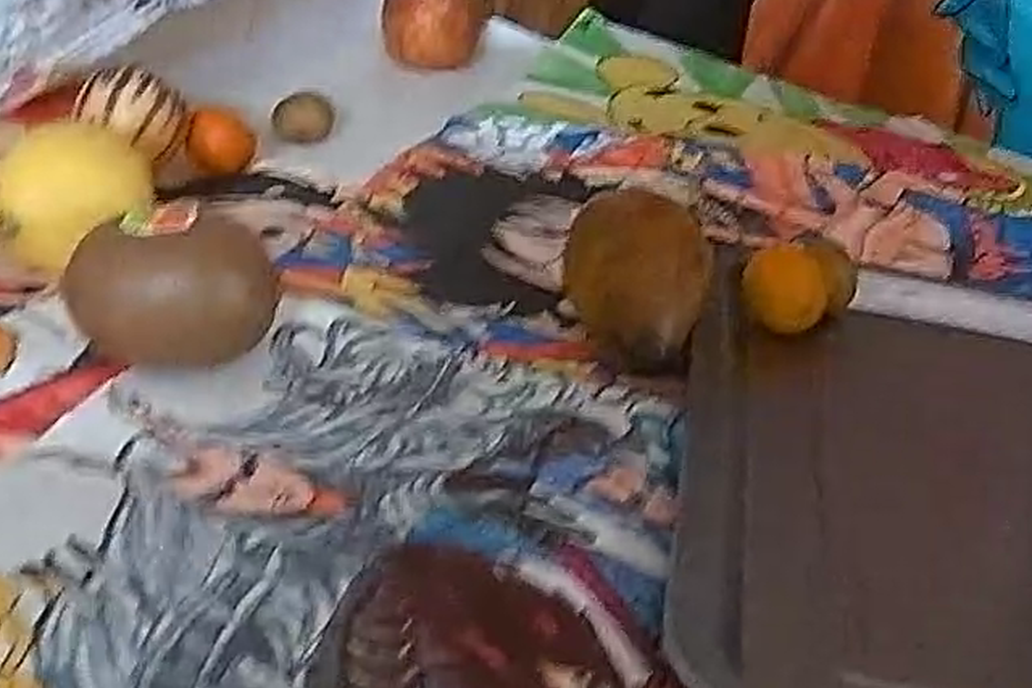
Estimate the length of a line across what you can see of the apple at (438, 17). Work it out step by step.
Real size ≈ 6.6 cm
Edges: (381, 17), (487, 17)
Size in pixels = 487 - 381 = 106 px
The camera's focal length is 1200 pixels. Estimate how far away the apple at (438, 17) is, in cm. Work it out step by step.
Depth = focal length × real size / size in pixels = 1200 × 6.6 / 106 = 74.7 cm
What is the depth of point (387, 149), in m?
0.56
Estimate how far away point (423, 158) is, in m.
0.54
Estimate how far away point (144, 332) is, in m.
0.33
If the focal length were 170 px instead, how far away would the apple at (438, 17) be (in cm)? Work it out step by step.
Depth = focal length × real size / size in pixels = 170 × 6.6 / 106 = 10.6 cm
